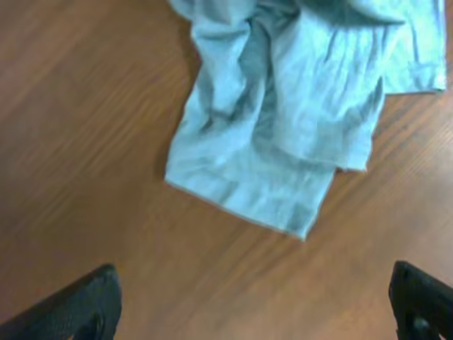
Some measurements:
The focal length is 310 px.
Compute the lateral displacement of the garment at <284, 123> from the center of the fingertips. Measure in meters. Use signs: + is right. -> 0.021
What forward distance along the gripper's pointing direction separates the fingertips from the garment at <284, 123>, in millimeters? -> 161
